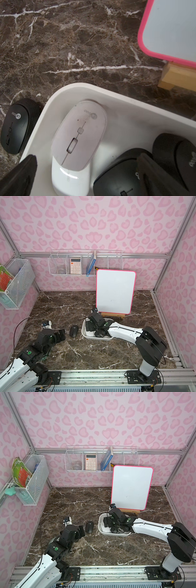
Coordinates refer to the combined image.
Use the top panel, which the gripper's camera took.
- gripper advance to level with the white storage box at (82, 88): 7.2 centimeters.
